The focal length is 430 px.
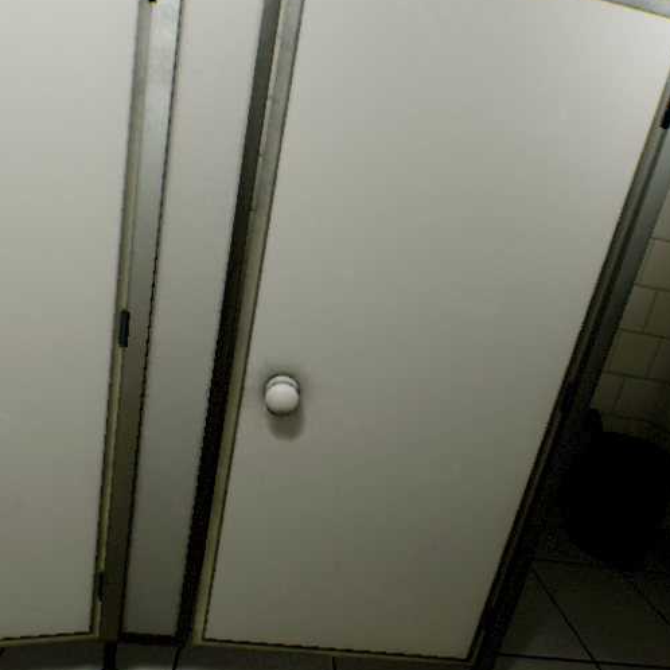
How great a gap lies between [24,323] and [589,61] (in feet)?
4.31

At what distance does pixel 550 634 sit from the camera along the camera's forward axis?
175 cm

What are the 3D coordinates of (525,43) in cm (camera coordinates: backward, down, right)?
(-88, -60, 39)

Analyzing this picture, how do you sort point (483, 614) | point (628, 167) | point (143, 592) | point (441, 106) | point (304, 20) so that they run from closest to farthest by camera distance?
point (304, 20), point (441, 106), point (628, 167), point (143, 592), point (483, 614)

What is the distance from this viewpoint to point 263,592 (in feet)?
3.92

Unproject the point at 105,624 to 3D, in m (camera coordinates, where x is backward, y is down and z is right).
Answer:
(-1.16, 0.78, -0.62)

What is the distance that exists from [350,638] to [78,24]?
1.62 m

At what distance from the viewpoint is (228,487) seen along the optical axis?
3.59 feet

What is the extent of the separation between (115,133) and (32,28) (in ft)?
0.68

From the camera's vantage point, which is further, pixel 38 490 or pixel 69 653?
pixel 69 653

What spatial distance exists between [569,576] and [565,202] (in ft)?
6.23

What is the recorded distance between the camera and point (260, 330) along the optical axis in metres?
0.99

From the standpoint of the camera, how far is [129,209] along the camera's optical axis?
88 centimetres

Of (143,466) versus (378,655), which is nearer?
(143,466)

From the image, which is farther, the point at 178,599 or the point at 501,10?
the point at 178,599

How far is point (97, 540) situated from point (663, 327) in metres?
2.83

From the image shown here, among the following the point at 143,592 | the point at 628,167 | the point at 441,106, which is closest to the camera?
the point at 441,106

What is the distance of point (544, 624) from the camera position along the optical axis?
1.78m

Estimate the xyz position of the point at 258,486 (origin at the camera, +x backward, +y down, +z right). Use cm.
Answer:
(-110, 38, -20)

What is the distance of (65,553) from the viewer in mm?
1078

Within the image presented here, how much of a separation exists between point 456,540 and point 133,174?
1.22 metres

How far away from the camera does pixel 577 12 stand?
2.87 feet

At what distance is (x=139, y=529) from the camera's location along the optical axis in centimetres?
110
